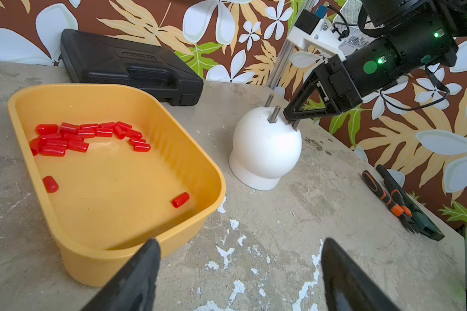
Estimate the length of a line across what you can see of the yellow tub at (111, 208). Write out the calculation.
True size ≈ 16.3 cm
Opposite edges: (38, 197), (189, 134)
Apparent size = sqrt((189 - 38)^2 + (197 - 134)^2) = 164 px
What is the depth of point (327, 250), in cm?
8.9
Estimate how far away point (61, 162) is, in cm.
26.9
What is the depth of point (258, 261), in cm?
27.4
